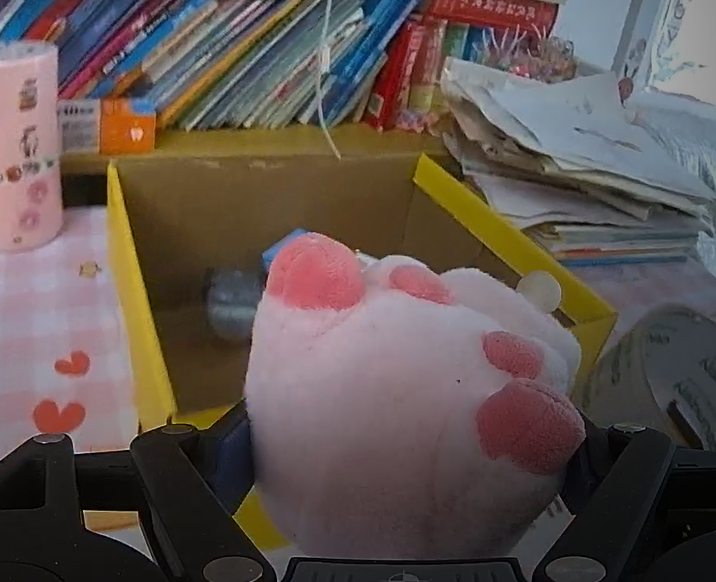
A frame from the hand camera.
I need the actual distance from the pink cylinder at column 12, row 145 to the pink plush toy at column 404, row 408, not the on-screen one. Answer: Somewhere around 42.9 centimetres.
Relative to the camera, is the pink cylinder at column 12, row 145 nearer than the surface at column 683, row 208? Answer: yes
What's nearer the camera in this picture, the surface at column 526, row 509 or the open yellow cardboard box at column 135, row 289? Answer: the surface at column 526, row 509
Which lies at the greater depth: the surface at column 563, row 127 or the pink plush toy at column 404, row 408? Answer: The more distant is the surface at column 563, row 127.
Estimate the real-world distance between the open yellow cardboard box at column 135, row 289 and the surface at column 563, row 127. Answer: Somewhere around 53.7 centimetres.
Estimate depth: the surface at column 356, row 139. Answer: Looks like 68.7 centimetres.
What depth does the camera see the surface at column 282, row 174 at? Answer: Roughly 40.9 centimetres from the viewpoint.
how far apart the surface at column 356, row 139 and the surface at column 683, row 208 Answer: Close to 38.7 centimetres.
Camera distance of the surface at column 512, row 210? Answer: That's 56.0 centimetres.
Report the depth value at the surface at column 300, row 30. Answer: I'd say 60.8 centimetres.
